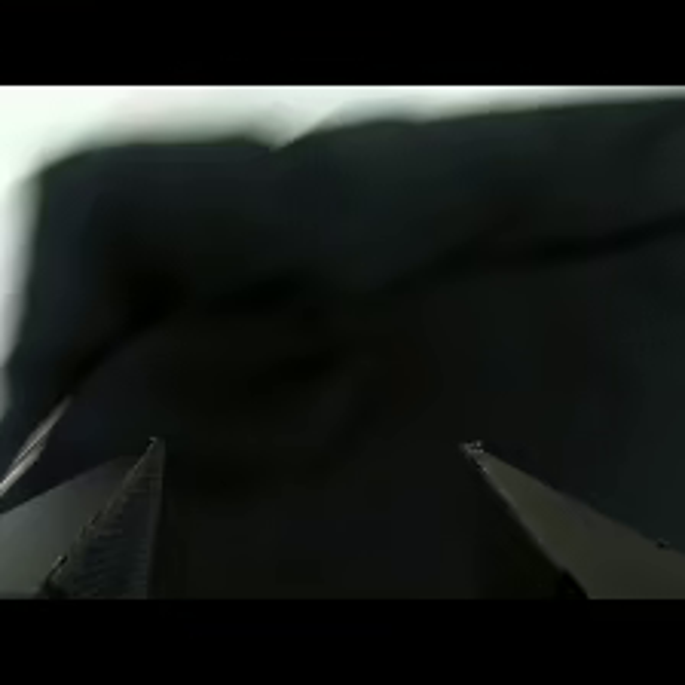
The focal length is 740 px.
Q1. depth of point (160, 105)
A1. ~30.1 centimeters

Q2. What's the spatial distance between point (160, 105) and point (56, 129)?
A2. ~4.3 centimeters

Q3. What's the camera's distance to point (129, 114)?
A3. ~29.7 centimeters

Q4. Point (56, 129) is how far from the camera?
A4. ~28.8 centimeters

